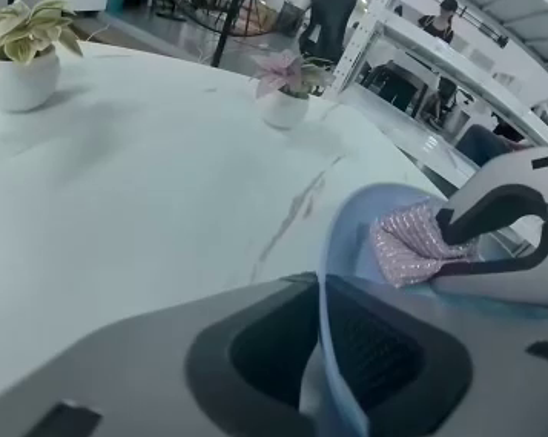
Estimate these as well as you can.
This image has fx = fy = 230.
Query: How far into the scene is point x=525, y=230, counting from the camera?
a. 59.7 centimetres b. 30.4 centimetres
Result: a.
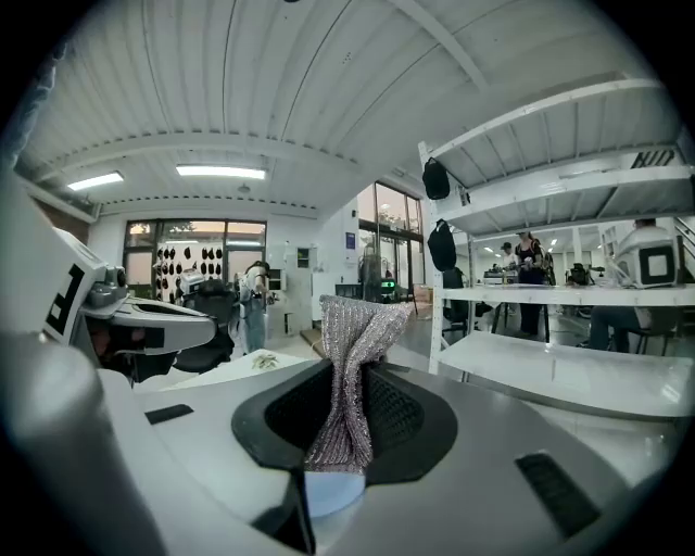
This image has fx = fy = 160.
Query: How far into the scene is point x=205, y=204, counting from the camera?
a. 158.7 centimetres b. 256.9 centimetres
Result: b.
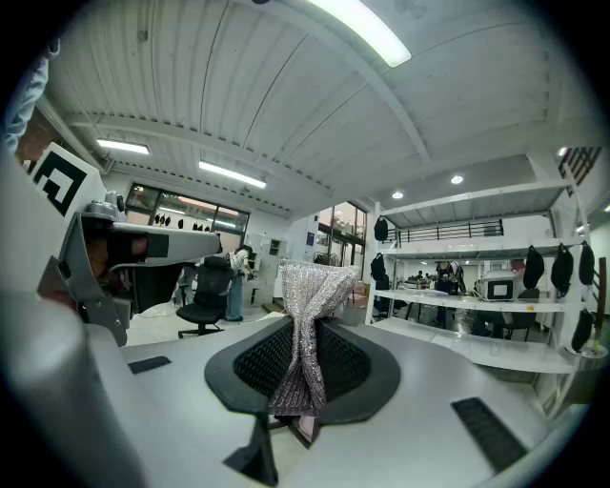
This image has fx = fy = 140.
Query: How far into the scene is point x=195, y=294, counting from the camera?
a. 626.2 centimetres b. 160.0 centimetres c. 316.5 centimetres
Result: b.
